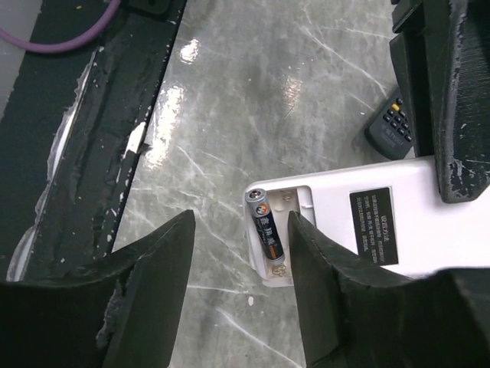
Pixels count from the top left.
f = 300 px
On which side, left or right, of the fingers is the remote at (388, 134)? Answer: Right
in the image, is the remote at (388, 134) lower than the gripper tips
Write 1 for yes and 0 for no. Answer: 0
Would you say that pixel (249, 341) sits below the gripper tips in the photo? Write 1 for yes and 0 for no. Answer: 1
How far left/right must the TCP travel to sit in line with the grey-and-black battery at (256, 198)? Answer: Right by 8mm
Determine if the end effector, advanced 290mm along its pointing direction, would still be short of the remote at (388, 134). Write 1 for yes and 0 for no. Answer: 0
